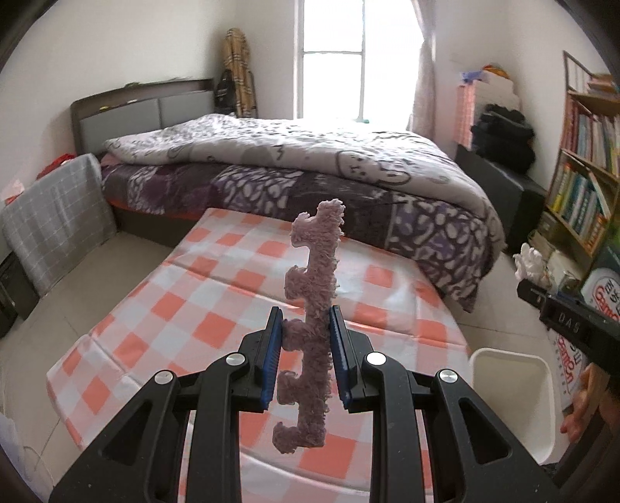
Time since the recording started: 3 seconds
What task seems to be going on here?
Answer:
The gripper seems to be picking up or moving a fuzzy pinkish strip over a checked cloth.
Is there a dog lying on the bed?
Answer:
No, there isn't.
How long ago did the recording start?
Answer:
The recording started 3 seconds ago.
Find the real distance, not the image one, between the purple patterned quilt near 310,170 and the spot at pixel 303,252.
Answer:
approximately 28 centimetres
Tell me the distance from the viewpoint to the checked mat near 217,306.
Answer:
approximately 39 centimetres
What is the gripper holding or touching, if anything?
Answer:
It appears to be holding a fuzzy, pinkish strip with notches along one side.
